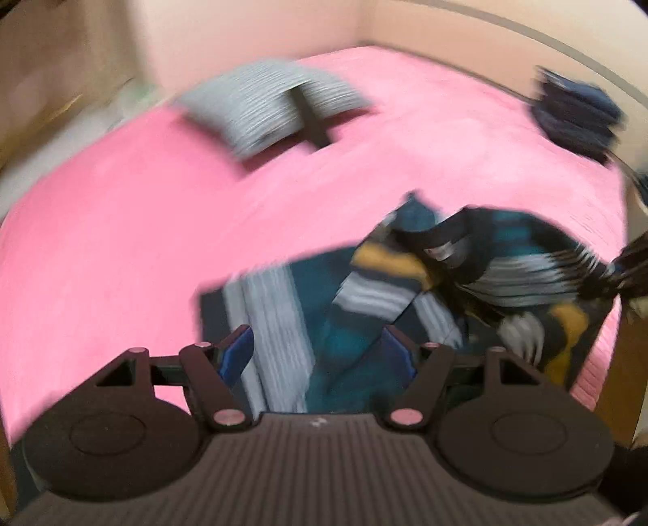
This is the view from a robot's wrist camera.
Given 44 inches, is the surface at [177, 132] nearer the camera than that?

yes

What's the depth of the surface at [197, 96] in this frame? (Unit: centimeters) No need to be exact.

About 72 centimeters.

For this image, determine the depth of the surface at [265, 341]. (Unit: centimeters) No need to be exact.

Roughly 40 centimeters from the viewpoint.

